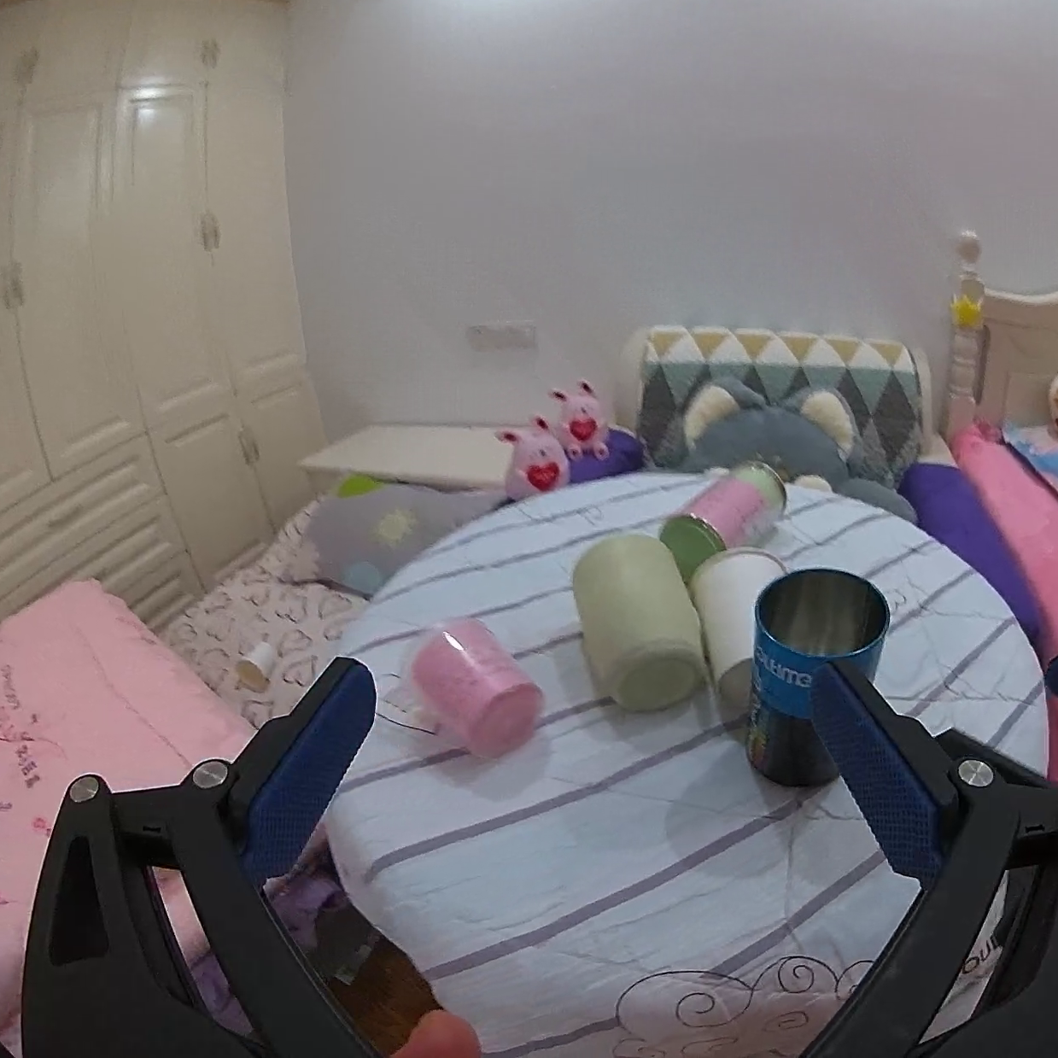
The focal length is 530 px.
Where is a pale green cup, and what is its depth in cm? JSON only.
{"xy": [640, 624], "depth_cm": 30.1}
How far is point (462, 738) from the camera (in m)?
0.264
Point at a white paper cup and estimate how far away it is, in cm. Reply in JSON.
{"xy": [726, 586], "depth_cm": 32.8}
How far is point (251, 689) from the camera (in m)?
0.876
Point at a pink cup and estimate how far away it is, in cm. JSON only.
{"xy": [464, 674], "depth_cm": 27.7}
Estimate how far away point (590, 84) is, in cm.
106.8
